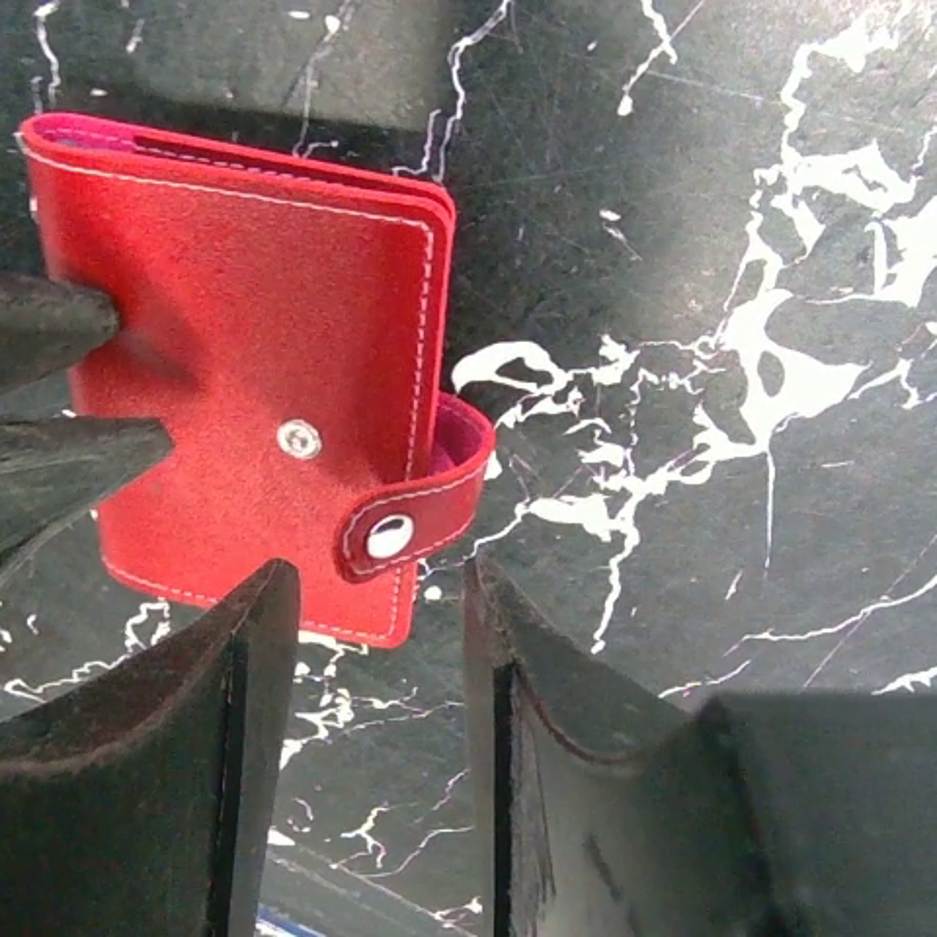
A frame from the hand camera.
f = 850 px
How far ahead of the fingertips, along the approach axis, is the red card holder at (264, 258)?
I'd say 3.8cm.

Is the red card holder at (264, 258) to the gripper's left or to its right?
Left!

